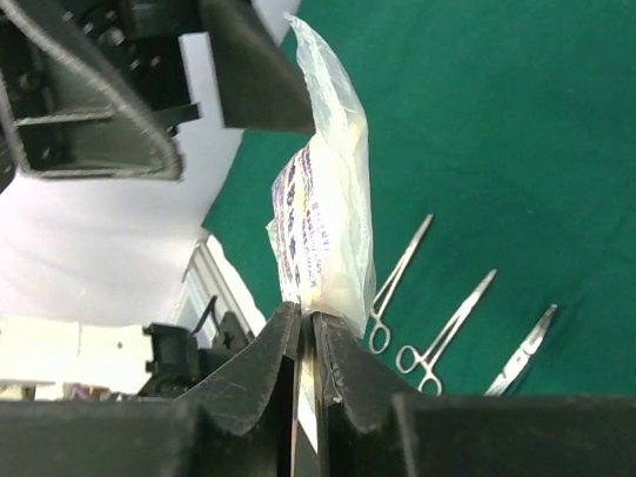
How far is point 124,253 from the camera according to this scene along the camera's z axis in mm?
851

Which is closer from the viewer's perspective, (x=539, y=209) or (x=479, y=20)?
(x=539, y=209)

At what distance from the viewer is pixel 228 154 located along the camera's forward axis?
2.724ft

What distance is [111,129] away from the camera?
195mm

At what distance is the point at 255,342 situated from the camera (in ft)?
0.36

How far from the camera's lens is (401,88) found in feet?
1.73

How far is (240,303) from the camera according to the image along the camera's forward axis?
728 mm

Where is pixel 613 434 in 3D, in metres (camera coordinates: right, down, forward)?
(0.019, 0.013, 0.032)

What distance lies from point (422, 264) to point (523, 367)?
0.433 ft

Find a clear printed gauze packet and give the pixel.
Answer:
(327, 216)

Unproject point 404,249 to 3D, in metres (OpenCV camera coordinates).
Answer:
(0.082, 0.011, 0.481)

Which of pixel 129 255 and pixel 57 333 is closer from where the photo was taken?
pixel 57 333

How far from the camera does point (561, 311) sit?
1.140ft

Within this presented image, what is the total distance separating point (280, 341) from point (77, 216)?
0.77 metres

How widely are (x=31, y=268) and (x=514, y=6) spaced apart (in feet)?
2.47

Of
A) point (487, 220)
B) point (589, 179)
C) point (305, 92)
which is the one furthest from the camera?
point (487, 220)

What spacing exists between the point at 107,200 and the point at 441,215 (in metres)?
0.55

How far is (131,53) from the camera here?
24.8 cm
